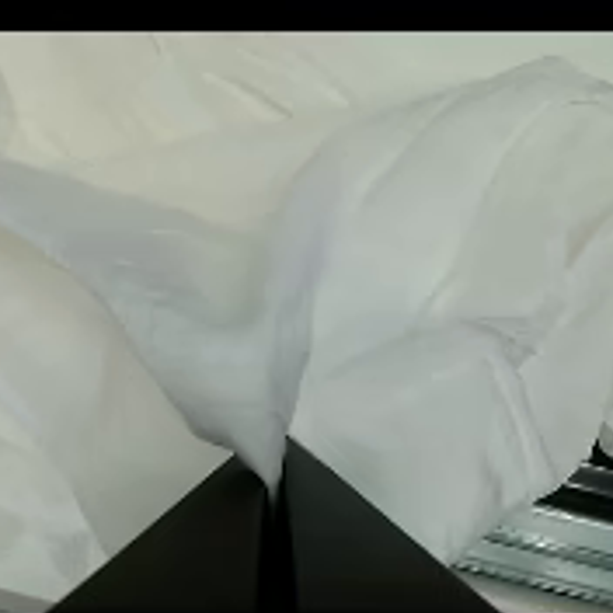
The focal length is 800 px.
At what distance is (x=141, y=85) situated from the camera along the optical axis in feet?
1.095

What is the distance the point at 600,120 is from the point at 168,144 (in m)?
0.165

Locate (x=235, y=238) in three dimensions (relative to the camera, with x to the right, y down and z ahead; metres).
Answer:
(-0.028, -0.026, 0.312)

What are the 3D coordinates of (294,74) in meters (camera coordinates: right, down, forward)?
(-0.005, -0.092, 0.326)

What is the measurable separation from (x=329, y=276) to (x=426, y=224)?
0.041 m

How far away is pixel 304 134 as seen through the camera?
0.321m

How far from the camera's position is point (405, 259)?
300 mm

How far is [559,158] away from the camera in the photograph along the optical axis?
0.303 m

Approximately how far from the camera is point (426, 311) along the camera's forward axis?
11.68 inches

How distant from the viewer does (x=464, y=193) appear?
0.303 metres

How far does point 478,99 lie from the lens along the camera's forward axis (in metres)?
0.309

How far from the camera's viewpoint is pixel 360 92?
0.322 m

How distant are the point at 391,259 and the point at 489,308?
40 millimetres

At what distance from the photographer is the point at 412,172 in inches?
12.00

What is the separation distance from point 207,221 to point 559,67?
144mm

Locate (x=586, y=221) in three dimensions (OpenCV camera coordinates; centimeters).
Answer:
(10.1, -3.1, 29.7)

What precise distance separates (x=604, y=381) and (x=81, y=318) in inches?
7.51

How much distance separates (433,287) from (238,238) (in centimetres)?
7.7
